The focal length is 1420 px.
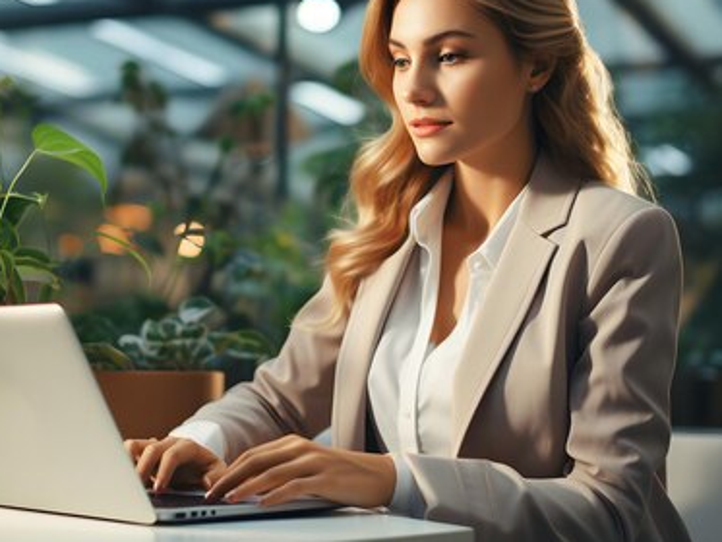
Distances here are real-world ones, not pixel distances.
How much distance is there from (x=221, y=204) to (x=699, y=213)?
1454mm

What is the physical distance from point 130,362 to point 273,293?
6.63ft

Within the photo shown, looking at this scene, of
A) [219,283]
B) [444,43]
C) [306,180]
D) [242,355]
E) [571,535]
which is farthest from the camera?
[306,180]

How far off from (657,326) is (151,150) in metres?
2.84

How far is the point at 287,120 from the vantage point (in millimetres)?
4591

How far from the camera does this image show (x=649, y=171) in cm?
431

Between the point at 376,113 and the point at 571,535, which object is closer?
the point at 571,535

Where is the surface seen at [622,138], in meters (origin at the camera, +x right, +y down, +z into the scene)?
(0.39, -0.20, 2.14)

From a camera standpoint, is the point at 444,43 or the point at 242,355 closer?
the point at 444,43

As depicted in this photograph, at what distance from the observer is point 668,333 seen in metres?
1.79

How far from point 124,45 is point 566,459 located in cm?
305

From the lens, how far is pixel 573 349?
73.2 inches

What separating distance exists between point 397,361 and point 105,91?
2612 mm

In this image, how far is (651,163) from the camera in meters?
4.38

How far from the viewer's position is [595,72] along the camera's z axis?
7.04 ft

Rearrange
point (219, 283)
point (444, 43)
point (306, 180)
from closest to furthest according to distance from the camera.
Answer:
1. point (444, 43)
2. point (219, 283)
3. point (306, 180)

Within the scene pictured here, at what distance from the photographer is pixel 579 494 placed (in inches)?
64.2

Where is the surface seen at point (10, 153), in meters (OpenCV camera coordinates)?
(-1.05, -0.35, 4.23)

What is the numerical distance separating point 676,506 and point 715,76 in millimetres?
2541

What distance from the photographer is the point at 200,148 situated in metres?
4.45

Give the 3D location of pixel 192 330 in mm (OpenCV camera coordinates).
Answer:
(-272, 95, 2285)

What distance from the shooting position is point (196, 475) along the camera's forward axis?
5.50 ft

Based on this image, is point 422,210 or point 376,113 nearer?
point 422,210
